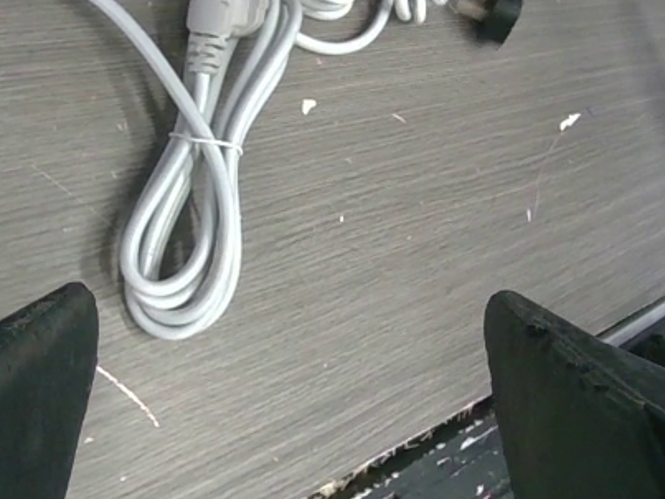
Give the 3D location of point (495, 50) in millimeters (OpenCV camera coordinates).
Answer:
(109, -134, 479)

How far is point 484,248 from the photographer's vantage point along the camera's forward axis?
1.482 feet

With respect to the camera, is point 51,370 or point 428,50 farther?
point 428,50

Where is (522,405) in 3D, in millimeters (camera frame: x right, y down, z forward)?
(32, 27, 125)

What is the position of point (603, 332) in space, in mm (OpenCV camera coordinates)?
(193, 59, 523)

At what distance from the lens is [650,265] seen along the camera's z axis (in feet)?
1.858

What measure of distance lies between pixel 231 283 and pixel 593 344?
21.9cm

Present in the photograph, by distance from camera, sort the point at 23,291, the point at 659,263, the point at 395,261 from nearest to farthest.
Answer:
the point at 23,291, the point at 395,261, the point at 659,263

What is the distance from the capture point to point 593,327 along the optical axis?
1.684 feet

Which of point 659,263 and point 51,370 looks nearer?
point 51,370

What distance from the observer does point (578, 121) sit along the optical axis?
0.528 meters

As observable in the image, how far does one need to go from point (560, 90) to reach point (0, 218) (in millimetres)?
395

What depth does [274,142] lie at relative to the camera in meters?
0.365

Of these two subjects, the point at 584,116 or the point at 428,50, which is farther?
the point at 584,116

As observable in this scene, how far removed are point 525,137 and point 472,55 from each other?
0.225 feet

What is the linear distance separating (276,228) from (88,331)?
220 mm

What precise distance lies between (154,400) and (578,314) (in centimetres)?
31.4

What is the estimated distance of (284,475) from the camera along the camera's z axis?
350mm

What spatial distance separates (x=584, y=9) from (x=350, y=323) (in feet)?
1.095

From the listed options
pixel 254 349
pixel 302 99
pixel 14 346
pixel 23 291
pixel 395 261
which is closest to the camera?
pixel 14 346

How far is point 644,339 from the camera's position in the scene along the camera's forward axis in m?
0.539

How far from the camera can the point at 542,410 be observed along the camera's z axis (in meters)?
0.115

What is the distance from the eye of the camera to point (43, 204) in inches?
11.48
